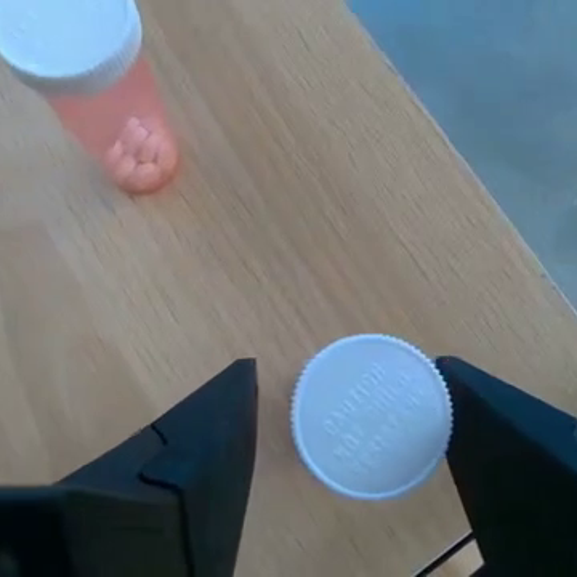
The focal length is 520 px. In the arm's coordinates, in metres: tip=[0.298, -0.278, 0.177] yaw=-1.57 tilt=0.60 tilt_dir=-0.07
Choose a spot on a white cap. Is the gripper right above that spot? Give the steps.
White cap: at (371, 415)
Where the gripper would land: (355, 377)
Error right in the picture ≈ -0.001 m
Error up in the picture ≈ -0.008 m
Picture right, in the arm's axes = (cos(yaw), sin(yaw)) = (cos(-1.57), sin(-1.57)) = (0.001, -1.000)
Picture up, in the arm's axes = (-sin(yaw), cos(yaw)) = (1.000, 0.001)
Move = error right * picture right + error up * picture up = -0.001 * (0.001, -1.000) + (-0.008) * (1.000, 0.001) = (-0.008, 0.001) m
Goal = tip + move = (0.298, -0.278) + (-0.008, 0.001) = (0.290, -0.277) m
Distance to move = sqrt((-0.008)^2 + 0.001^2) = 0.008 m
Lined up (within 0.02 m)? 0.008 < 0.02, so yes
